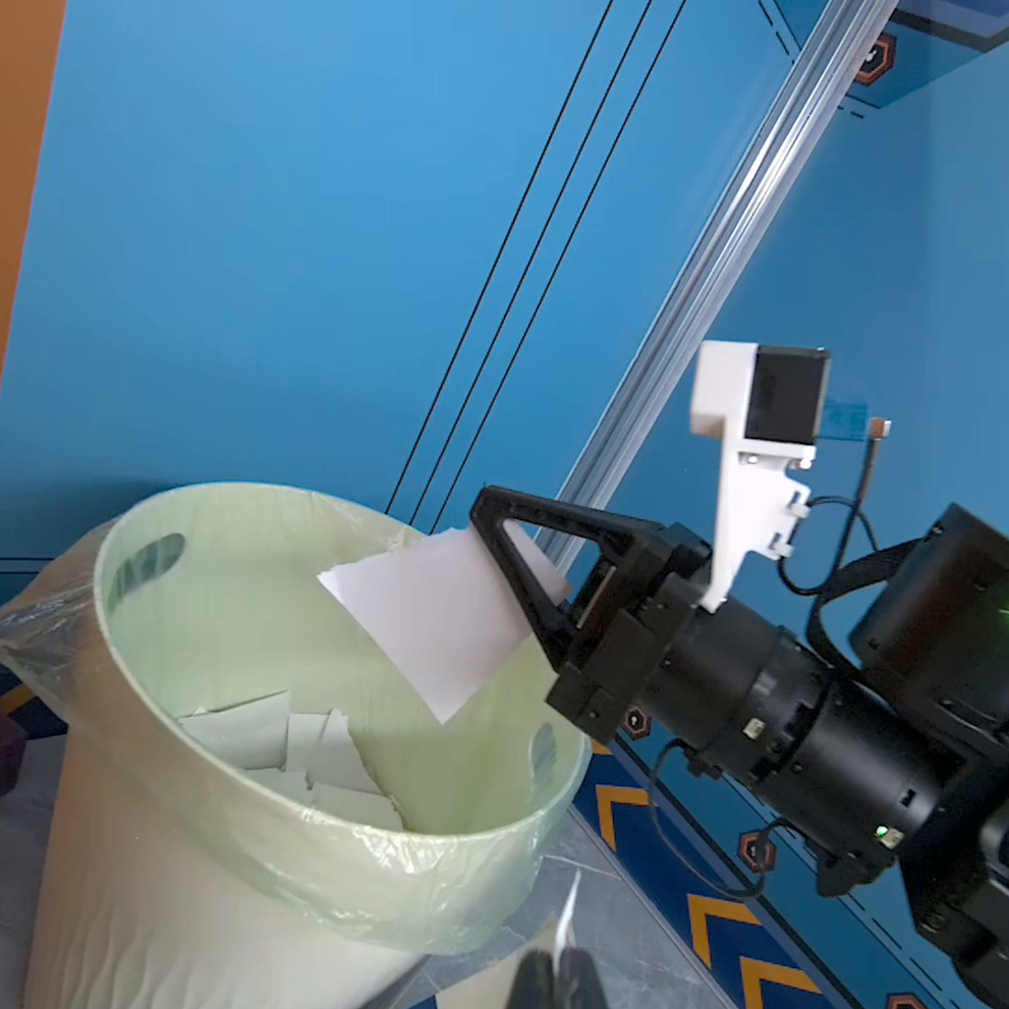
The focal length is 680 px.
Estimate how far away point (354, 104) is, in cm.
44.1
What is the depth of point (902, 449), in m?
0.668
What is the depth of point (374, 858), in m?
0.263
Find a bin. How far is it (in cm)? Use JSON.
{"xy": [194, 880], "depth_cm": 27.6}
